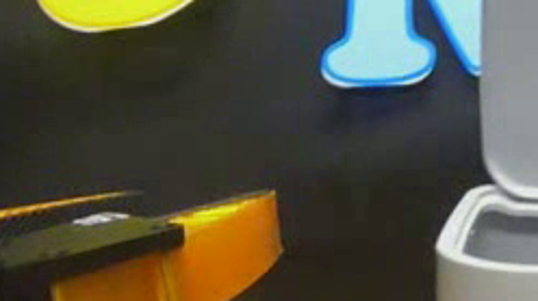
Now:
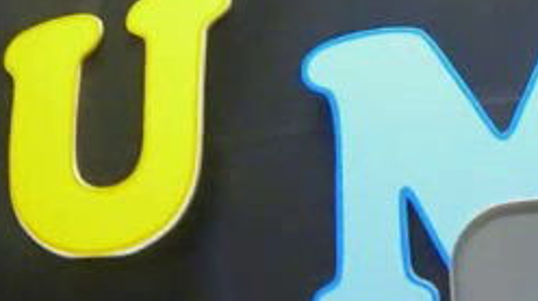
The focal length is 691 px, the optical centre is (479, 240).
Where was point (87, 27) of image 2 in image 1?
out of view
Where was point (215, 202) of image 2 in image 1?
out of view
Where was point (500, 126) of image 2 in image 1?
out of view
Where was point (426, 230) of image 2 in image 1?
out of view
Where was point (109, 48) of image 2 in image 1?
out of view
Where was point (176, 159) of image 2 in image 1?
out of view
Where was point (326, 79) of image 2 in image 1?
out of view
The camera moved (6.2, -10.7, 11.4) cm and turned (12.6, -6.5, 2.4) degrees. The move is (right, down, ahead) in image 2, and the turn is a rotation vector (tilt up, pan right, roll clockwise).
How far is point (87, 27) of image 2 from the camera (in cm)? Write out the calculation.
Same point in image 1: out of view, so can't triangulate
Depth ≈ 60.3 cm
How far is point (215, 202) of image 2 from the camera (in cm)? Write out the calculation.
Same point in image 1: out of view, so can't triangulate
Depth ≈ 60.3 cm
